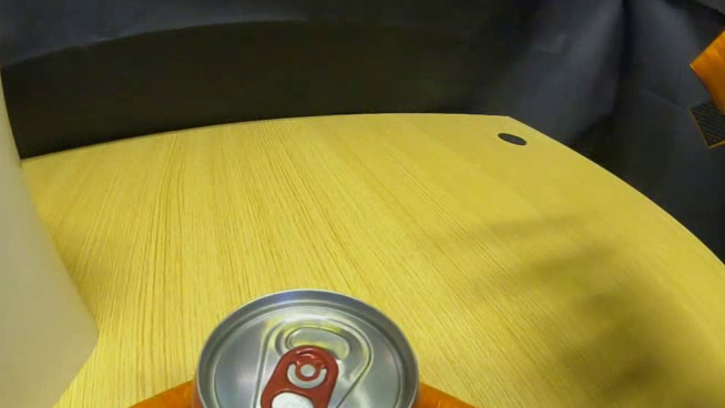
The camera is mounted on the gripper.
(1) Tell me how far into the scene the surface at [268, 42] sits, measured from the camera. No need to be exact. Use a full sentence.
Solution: The photo places the surface at [268, 42] at a depth of 43 centimetres.
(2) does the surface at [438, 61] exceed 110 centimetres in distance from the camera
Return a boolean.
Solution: false
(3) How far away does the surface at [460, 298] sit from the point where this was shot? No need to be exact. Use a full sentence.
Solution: The photo places the surface at [460, 298] at a depth of 23 centimetres.
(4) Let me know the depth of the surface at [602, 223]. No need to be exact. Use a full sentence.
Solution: The estimated depth of the surface at [602, 223] from the camera is 35 centimetres.
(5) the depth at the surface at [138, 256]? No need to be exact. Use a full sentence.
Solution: The camera is separated from the surface at [138, 256] by 23 centimetres.
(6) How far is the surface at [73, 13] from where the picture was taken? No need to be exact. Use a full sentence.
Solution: The distance from the camera to the surface at [73, 13] is 28 centimetres.
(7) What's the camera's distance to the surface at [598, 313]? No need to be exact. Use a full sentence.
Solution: The surface at [598, 313] sits 22 centimetres from the camera.
